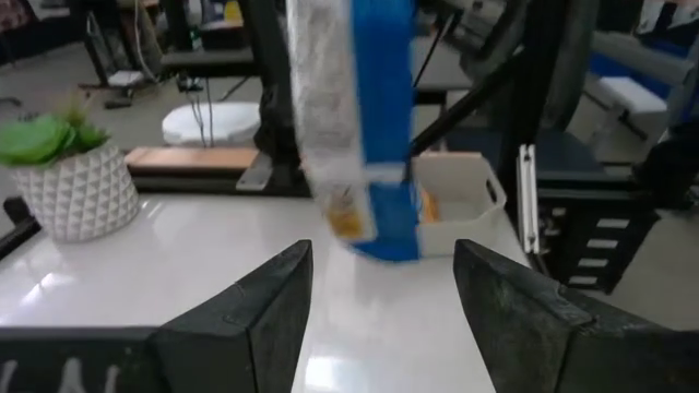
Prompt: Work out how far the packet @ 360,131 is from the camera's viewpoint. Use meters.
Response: 0.118 meters

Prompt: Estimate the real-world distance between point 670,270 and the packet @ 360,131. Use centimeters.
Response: 200.1 centimeters

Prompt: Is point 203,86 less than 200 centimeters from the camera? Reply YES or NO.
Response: YES

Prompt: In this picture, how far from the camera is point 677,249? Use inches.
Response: 64.4 inches

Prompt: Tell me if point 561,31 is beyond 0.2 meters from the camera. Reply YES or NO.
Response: YES

